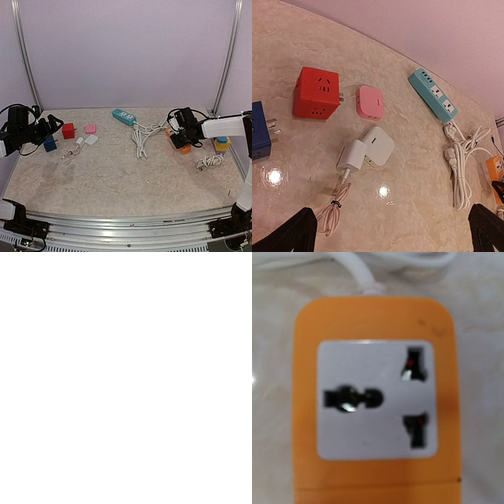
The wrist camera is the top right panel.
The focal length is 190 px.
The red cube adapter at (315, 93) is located 20 cm from the end effector's fingertips.
